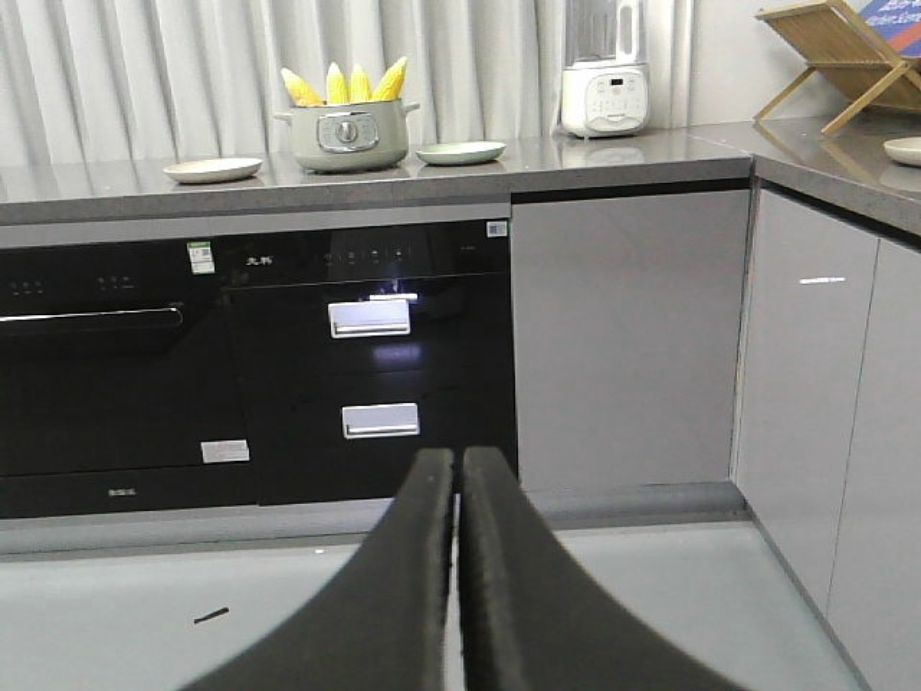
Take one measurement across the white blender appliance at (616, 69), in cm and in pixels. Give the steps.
Actual span ≈ 19.6 cm
Endpoints: (564, 69), (646, 69)
Span in the image = 646 - 564 = 82 px
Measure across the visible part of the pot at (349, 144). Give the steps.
Actual span ≈ 12.5 cm
Endpoints: (346, 104), (351, 169)
Span in the image = √((351 - 346)² + (169 - 104)²) = 65 px
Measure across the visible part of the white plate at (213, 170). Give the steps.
Actual span ≈ 19.2 cm
Endpoints: (164, 170), (256, 170)
Span in the image = 256 - 164 = 92 px
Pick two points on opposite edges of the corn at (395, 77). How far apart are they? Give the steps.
Actual span ≈ 9.4 cm
Endpoints: (382, 100), (406, 61)
Span in the image = √((406 - 382)² + (100 - 61)²) = 46 px
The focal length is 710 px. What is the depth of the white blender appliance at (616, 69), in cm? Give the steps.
Depth = focal length · actual span / span in the image = 710 · 19.6 / 82 = 169.7 cm
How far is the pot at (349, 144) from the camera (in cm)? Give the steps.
Depth = focal length · actual span / span in the image = 710 · 12.5 / 65 = 136.5 cm
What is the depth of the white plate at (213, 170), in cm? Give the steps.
Depth = focal length · actual span / span in the image = 710 · 19.2 / 92 = 148.2 cm
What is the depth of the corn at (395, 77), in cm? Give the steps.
Depth = focal length · actual span / span in the image = 710 · 9.4 / 46 = 145.1 cm
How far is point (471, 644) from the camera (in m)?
0.097
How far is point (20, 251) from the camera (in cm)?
141.1
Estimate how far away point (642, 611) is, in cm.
137.0
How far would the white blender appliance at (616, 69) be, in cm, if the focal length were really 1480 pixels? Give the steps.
Depth = focal length · actual span / span in the image = 1480 · 19.6 / 82 = 353.8 cm
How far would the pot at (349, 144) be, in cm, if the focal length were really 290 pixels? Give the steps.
Depth = focal length · actual span / span in the image = 290 · 12.5 / 65 = 55.8 cm
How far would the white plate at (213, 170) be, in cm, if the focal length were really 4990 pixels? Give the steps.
Depth = focal length · actual span / span in the image = 4990 · 19.2 / 92 = 1041.4 cm
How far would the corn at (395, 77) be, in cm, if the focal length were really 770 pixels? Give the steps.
Depth = focal length · actual span / span in the image = 770 · 9.4 / 46 = 157.3 cm
